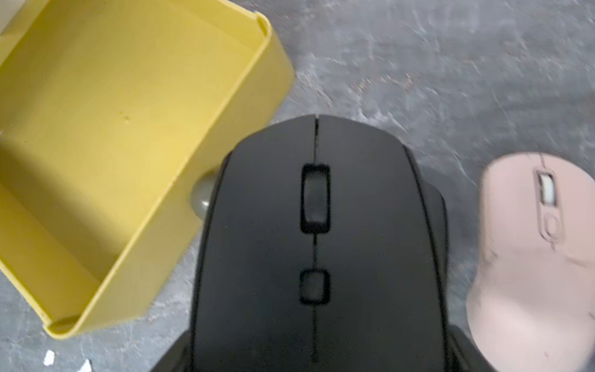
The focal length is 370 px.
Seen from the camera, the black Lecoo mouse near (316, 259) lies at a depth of 8 centimeters.
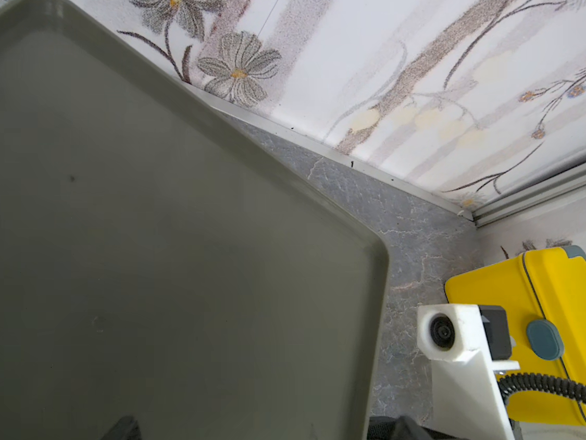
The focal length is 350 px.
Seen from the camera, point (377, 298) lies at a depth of 18 centimeters.
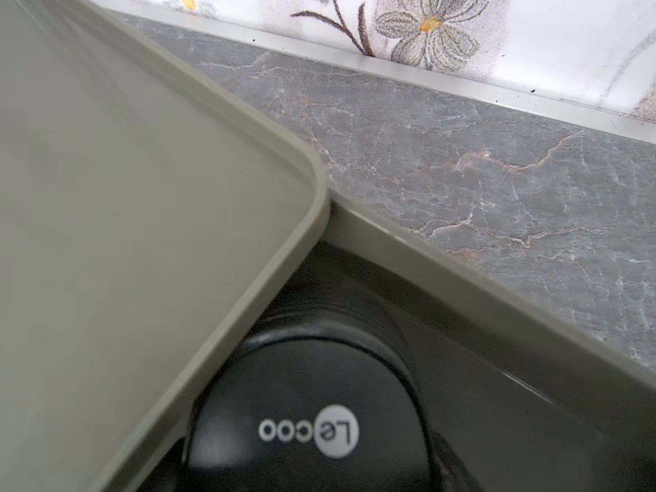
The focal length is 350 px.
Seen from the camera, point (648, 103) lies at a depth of 34 centimeters.
